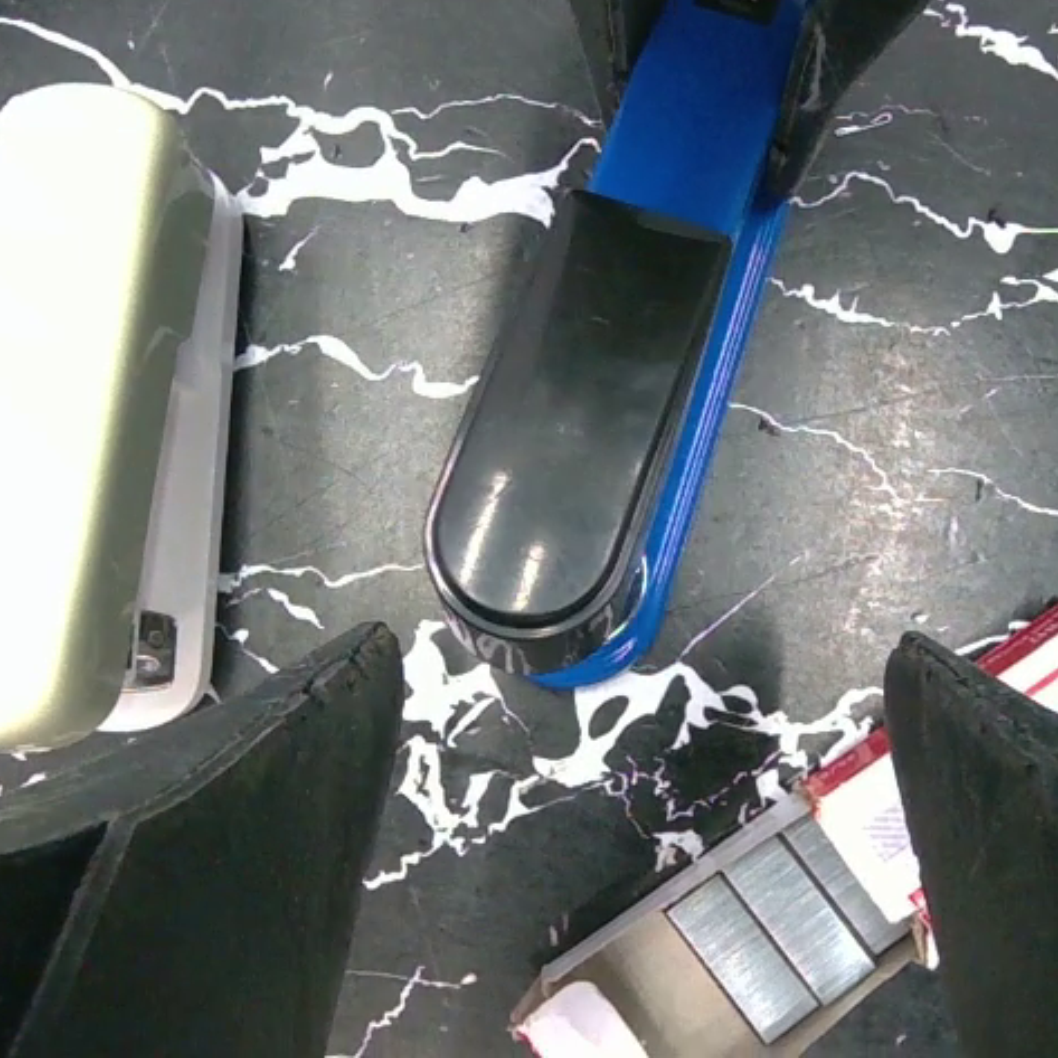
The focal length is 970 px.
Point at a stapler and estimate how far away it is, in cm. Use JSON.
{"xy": [50, 593], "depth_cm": 13.3}
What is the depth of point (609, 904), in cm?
18.7
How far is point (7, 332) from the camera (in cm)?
14.1
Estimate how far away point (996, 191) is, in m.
0.200
